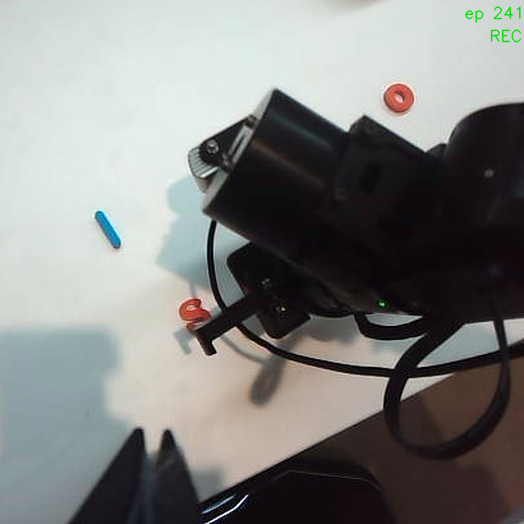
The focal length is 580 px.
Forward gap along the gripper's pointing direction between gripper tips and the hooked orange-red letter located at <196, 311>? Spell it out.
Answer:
Twenty-seven centimetres
